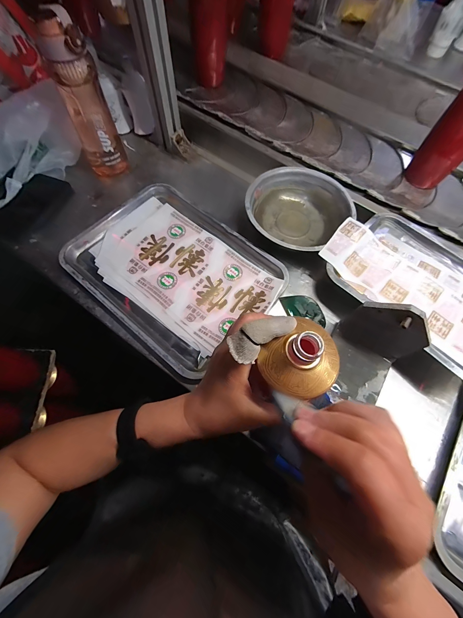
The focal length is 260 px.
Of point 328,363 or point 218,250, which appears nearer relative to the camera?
point 328,363

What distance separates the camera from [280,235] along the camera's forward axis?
514 millimetres

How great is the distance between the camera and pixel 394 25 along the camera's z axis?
30.51 inches

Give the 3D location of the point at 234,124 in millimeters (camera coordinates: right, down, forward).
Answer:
(8, -432, 601)

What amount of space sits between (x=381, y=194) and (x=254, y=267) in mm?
319

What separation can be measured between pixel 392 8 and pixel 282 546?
132.5cm

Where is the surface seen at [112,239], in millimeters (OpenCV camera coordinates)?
(-224, -131, 481)

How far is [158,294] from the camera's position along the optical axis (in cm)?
44.0

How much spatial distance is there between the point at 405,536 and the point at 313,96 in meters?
0.91

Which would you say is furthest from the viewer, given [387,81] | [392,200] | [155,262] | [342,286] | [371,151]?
[387,81]

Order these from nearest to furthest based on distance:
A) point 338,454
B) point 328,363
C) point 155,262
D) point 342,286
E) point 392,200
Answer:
point 338,454, point 328,363, point 342,286, point 155,262, point 392,200

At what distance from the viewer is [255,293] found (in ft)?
1.46

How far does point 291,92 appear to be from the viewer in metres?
0.69

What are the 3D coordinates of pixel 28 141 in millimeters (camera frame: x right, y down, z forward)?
(-395, -325, 498)

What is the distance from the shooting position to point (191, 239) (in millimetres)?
490

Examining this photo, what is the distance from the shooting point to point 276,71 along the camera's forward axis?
28.57 inches

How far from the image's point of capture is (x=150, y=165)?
1.902ft

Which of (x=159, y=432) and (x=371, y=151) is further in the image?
(x=371, y=151)

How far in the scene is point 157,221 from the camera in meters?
0.50

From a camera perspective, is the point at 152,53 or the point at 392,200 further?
the point at 392,200

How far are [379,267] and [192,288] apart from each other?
12.85 inches

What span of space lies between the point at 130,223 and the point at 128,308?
7.13 inches

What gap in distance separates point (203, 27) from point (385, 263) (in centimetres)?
65.8
